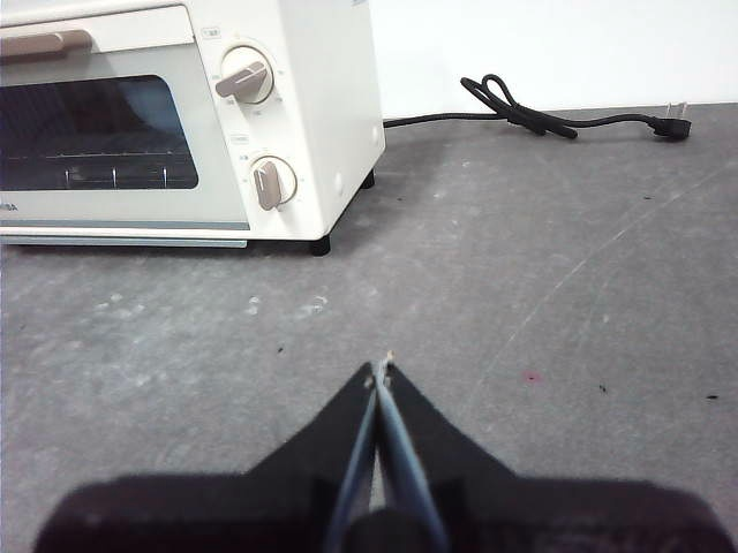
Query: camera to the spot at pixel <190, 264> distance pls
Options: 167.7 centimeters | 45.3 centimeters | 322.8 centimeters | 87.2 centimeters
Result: 45.3 centimeters
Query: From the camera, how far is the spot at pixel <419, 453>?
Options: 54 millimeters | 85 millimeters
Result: 85 millimeters
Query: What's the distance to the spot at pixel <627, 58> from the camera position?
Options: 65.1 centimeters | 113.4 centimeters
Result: 65.1 centimeters
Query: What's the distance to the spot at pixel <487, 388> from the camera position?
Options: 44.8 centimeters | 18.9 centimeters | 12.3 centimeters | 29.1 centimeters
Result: 29.1 centimeters
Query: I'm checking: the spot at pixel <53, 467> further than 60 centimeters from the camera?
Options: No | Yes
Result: No
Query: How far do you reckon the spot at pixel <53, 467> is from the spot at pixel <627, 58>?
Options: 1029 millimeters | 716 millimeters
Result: 716 millimeters
